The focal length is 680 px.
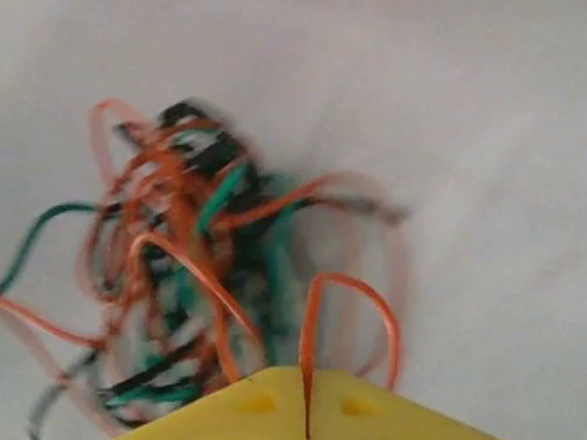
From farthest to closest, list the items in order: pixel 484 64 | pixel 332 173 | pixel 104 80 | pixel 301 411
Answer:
pixel 104 80 > pixel 332 173 > pixel 484 64 > pixel 301 411

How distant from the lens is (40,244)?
0.278m

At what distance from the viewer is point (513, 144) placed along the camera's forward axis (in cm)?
18.5

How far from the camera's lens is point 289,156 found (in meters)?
0.223

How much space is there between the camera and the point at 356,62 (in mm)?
214

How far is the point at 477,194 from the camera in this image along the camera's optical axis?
189mm

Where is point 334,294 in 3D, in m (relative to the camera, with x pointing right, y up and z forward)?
(0.012, -0.022, 0.207)

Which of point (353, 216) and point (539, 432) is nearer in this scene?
point (539, 432)

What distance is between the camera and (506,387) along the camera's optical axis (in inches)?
7.00

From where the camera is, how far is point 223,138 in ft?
0.685

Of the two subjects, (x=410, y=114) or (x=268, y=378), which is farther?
(x=410, y=114)

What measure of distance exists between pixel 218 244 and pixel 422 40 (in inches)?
3.43

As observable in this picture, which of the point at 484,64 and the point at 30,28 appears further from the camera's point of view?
the point at 30,28

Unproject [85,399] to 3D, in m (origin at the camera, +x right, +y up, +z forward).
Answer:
(-0.075, -0.065, 0.252)

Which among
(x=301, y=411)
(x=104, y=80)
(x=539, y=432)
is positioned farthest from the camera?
(x=104, y=80)

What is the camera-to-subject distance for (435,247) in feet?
0.632

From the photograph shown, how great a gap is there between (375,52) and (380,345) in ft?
0.295

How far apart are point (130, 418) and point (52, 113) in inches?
5.22

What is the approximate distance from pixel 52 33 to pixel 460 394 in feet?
0.748

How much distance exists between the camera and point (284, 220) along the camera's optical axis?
0.215 m

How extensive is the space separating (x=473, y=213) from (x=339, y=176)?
44 mm

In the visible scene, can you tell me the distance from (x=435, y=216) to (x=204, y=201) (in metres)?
0.067

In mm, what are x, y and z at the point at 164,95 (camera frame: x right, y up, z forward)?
(-49, 47, 255)
